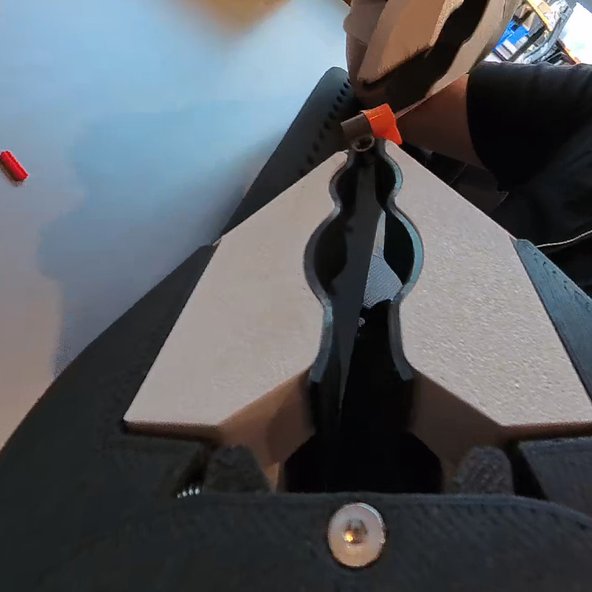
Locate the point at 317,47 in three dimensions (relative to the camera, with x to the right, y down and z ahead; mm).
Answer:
(25, -300, 541)

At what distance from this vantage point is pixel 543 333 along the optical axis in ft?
0.24

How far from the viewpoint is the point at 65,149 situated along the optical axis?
27.2 centimetres

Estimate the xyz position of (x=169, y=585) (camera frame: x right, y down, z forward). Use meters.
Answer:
(-0.011, 0.026, 0.056)

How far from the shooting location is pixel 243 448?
0.07 meters

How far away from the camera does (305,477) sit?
9.27 inches

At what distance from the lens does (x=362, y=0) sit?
0.20 metres

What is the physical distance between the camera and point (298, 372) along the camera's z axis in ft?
0.25

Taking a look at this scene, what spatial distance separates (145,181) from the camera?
0.29 metres

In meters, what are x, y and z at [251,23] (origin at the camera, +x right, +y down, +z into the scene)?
(-0.046, -0.284, 0.471)

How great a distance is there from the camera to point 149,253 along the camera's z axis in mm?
270

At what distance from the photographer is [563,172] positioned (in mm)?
367
